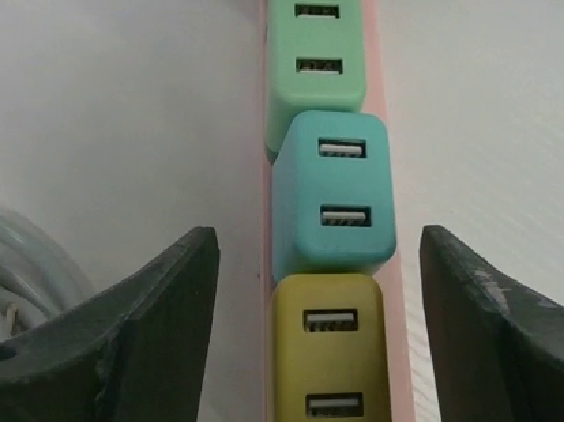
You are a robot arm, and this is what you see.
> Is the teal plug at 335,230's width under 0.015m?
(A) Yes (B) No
(B)
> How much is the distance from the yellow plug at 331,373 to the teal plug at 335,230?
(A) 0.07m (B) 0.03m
(B)
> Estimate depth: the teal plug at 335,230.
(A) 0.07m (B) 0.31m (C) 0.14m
(C)
